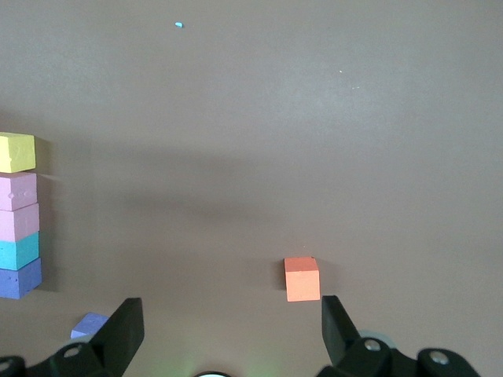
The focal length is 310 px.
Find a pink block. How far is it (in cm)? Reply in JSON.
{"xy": [18, 224], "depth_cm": 56.1}
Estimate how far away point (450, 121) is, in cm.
52.8
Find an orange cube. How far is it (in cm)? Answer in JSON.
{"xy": [301, 269], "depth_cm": 56.0}
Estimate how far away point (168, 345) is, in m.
0.663
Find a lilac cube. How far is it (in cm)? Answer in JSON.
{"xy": [16, 283], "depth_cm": 58.1}
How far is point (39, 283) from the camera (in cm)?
63.5
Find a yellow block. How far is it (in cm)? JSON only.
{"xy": [16, 145], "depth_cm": 53.6}
